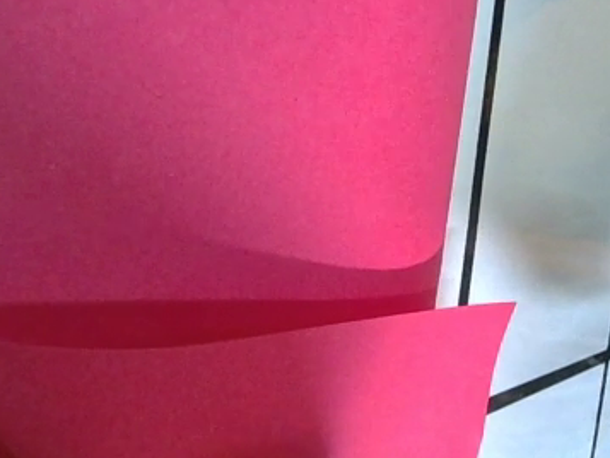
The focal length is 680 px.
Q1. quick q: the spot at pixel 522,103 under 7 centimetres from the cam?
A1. No.

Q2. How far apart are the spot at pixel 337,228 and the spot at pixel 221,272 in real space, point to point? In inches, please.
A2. Best guess: 0.9 inches.

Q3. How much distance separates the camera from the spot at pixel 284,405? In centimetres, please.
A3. Maybe 8.7 centimetres.

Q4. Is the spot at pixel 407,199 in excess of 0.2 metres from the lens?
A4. No.

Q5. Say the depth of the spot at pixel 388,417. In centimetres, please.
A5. Estimated at 10.4 centimetres.

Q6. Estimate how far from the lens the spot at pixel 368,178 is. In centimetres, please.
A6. 10.0 centimetres, roughly.

